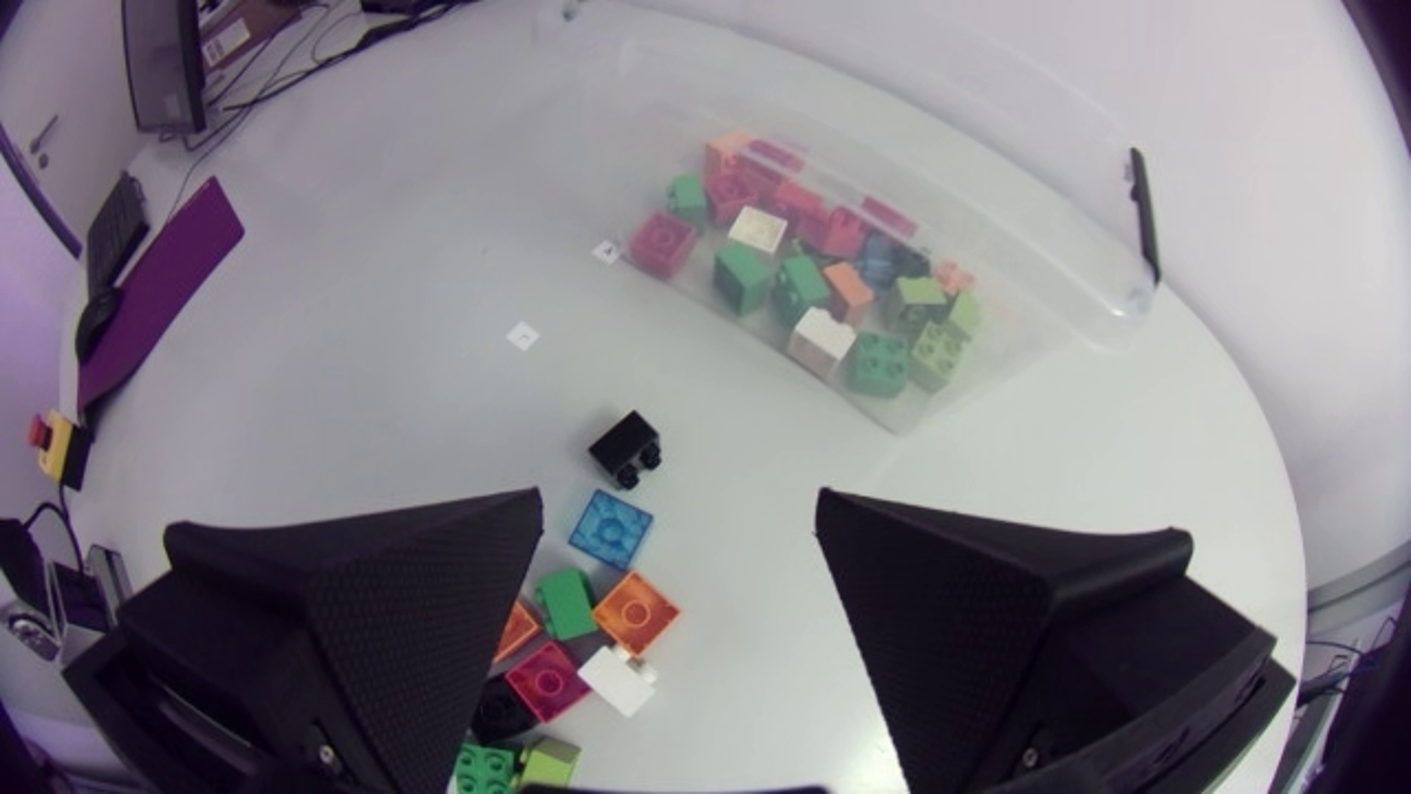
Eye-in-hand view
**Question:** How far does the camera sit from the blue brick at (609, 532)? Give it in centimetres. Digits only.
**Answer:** 23.3

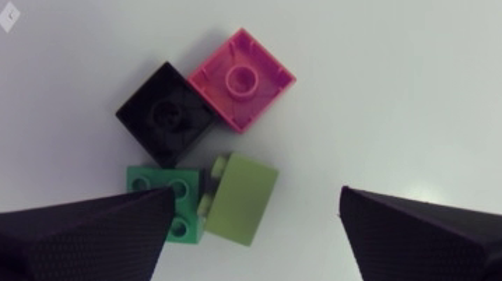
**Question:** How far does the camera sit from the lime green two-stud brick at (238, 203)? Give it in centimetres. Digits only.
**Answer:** 11.2

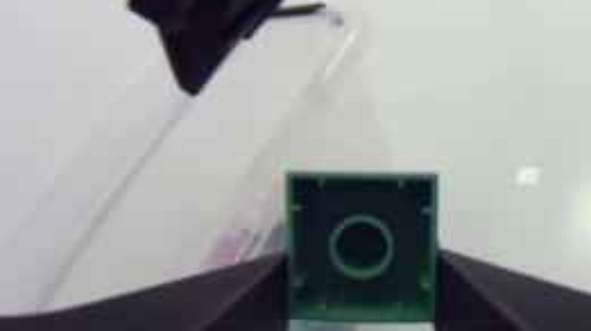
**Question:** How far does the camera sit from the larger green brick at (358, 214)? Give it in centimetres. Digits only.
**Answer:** 10.2

